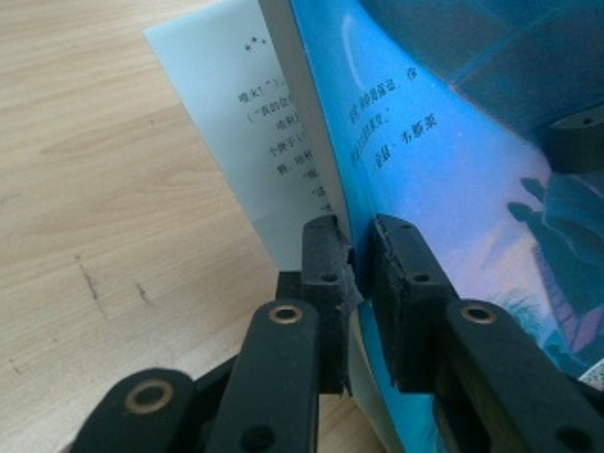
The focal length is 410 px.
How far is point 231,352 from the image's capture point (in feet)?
0.710

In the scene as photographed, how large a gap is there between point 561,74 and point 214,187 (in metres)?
0.199

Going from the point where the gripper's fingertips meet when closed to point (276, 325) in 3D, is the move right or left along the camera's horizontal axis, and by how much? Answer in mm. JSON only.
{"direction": "left", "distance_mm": 17}

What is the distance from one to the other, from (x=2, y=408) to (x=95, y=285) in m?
0.066

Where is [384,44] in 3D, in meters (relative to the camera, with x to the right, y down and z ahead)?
(0.027, -0.059, 0.132)

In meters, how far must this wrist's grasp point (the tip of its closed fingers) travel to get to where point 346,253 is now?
0.016

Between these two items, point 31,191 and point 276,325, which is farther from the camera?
point 31,191

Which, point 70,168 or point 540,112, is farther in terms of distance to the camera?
point 70,168

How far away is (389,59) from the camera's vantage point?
13.3 centimetres

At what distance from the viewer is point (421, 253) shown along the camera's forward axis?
0.086 meters

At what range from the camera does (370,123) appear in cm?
12.3

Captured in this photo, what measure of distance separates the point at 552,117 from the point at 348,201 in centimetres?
11.2

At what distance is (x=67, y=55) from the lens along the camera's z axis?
12.28 inches

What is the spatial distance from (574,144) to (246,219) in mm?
179

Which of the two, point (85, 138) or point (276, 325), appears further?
point (85, 138)

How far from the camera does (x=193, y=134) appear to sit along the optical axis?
0.960 feet

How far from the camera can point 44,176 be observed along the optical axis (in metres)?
0.253

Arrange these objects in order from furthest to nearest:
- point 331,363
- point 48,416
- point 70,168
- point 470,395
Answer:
point 70,168 → point 48,416 → point 331,363 → point 470,395

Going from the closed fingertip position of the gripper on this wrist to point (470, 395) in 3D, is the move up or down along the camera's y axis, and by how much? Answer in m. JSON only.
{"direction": "down", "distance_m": 0.017}

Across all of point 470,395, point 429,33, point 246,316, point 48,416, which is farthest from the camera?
point 246,316

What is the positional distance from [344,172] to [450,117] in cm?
7.8

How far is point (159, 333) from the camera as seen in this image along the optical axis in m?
0.215

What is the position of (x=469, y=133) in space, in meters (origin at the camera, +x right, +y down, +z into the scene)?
(0.066, -0.037, 0.158)

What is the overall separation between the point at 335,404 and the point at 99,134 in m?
0.227

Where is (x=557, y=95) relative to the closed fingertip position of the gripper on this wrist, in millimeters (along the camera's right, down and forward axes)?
(86, -58, 42)

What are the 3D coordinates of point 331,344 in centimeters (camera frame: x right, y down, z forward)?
(0.6, 2.3, 7.9)

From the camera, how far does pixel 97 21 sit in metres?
0.339
